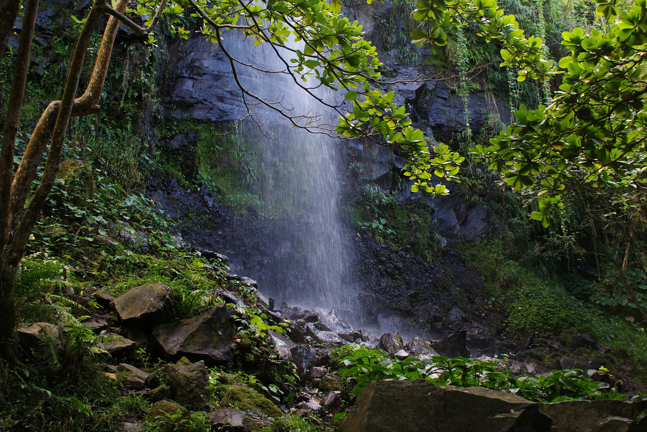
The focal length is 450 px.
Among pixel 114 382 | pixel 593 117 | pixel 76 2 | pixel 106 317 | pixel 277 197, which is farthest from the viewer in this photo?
pixel 277 197

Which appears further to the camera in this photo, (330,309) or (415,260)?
(415,260)

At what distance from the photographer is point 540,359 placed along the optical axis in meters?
9.38

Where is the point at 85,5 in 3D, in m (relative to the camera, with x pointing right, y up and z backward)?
(-4.88, 4.31, -9.22)

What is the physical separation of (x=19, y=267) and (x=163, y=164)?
7.57m

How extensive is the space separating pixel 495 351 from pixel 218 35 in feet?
29.2

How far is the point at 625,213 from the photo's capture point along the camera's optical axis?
651cm

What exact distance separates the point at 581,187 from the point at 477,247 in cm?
1047

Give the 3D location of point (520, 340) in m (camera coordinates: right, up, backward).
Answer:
(4.60, -2.90, -10.59)

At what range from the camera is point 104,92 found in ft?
30.0

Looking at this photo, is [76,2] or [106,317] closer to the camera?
[106,317]

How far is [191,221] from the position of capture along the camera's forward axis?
980cm

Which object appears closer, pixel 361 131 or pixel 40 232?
pixel 361 131

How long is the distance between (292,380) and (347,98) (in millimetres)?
2883

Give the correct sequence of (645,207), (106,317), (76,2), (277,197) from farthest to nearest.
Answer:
(277,197) > (76,2) > (645,207) > (106,317)

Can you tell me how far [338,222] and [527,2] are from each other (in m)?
9.05

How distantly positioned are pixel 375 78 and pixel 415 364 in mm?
2097

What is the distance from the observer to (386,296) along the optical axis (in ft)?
37.7

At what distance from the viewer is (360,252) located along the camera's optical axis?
11930mm

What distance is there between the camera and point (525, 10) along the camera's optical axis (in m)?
13.3

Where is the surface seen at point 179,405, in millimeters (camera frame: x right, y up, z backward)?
(-960, -1256, -3056)

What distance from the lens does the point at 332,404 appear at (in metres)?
4.28

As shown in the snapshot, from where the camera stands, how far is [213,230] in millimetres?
10007
